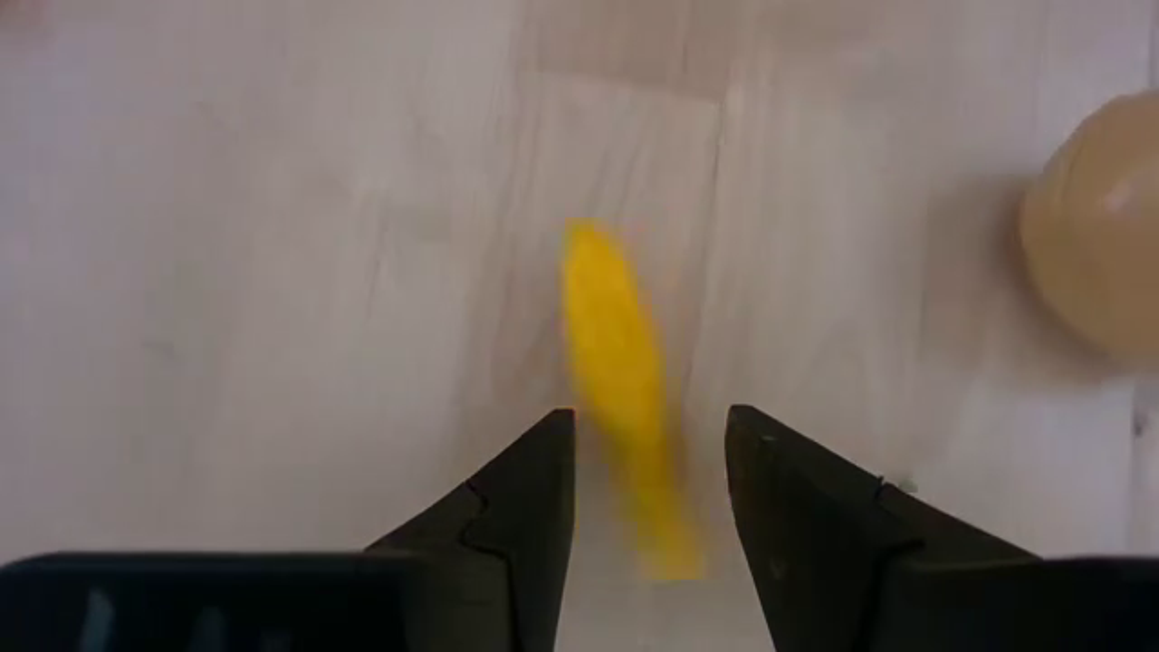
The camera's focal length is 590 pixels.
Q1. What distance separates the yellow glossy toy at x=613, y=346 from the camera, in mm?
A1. 118 millimetres

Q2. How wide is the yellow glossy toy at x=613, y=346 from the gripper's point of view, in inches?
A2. 0.7 inches

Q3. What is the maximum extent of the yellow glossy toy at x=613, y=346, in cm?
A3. 7.3 centimetres

